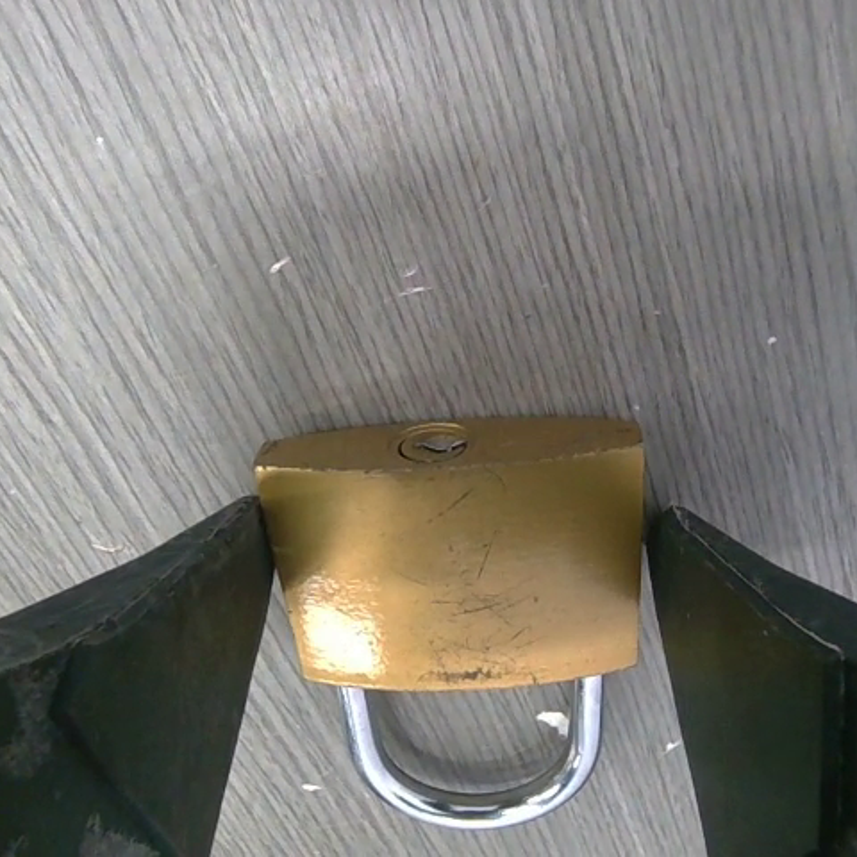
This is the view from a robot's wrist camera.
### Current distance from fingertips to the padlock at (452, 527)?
about 1.9 cm

